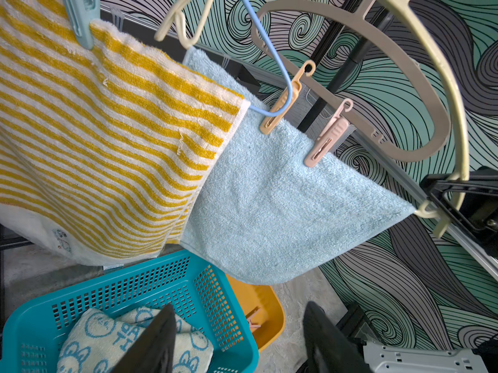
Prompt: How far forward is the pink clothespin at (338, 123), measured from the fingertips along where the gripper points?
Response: 17 cm in the pointing direction.

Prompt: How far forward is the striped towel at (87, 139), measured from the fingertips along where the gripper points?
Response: 16 cm in the pointing direction.

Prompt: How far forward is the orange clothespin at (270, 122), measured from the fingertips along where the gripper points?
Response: 18 cm in the pointing direction.

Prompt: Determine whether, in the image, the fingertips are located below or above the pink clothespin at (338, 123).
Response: The fingertips appear below the pink clothespin at (338, 123) in the image.

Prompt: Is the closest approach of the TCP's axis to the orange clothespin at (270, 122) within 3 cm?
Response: No.

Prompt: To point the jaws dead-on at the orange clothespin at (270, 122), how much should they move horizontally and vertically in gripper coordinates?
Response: The gripper should go 3 cm right and 5 cm up.

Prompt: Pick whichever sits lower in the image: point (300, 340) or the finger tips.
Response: Point (300, 340) is lower in the image.

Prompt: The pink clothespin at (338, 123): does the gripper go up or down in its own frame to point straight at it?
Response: In the gripper's own frame, the vertical direction toward the pink clothespin at (338, 123) is up.

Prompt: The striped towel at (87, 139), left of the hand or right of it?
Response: Left!

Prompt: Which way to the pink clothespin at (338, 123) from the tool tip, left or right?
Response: Hmm, right.

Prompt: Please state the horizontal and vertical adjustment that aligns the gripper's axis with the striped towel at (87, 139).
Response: The alignment correction needed for the striped towel at (87, 139) in gripper coordinates is 16 cm left and 3 cm up.

